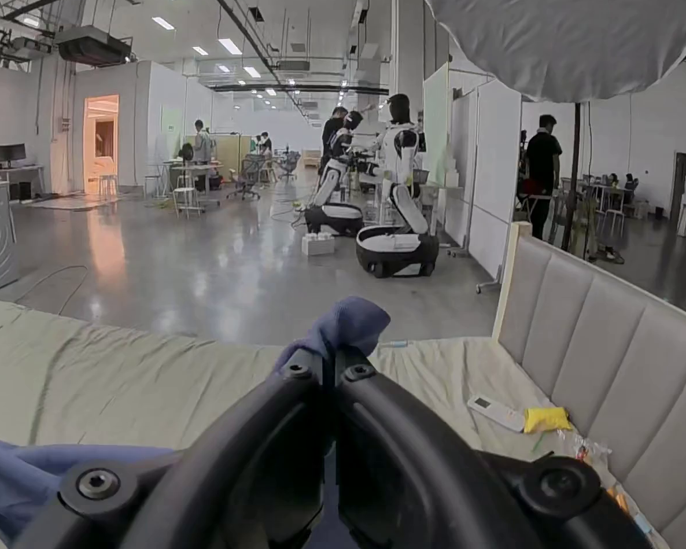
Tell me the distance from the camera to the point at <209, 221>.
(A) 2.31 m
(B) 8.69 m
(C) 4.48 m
(C)
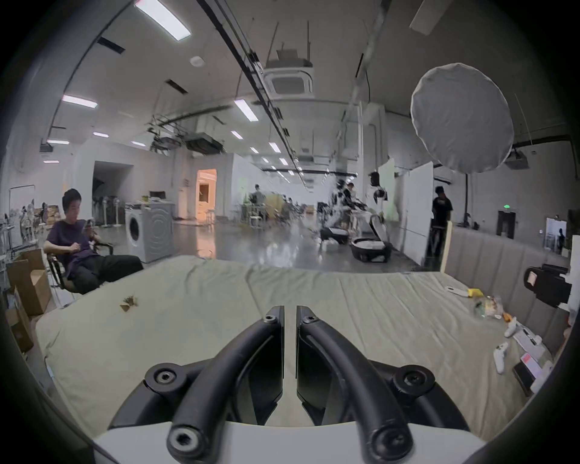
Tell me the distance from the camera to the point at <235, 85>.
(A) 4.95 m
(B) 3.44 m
(B)
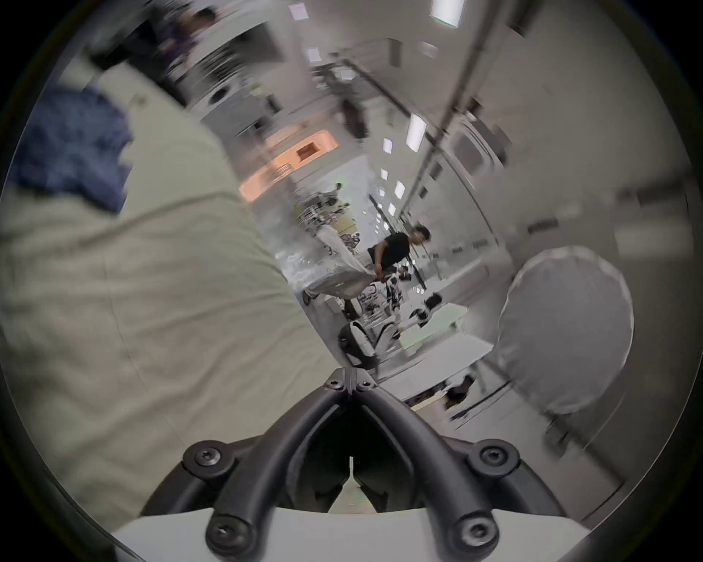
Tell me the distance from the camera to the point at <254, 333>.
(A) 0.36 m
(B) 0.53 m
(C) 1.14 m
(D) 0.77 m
(B)
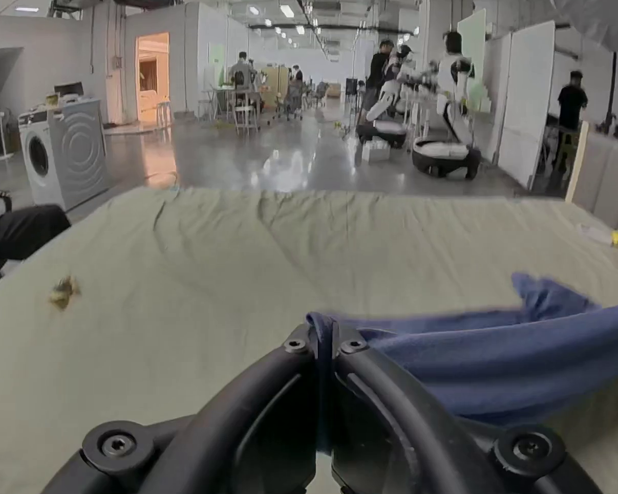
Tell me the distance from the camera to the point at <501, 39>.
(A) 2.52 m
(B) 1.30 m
(A)
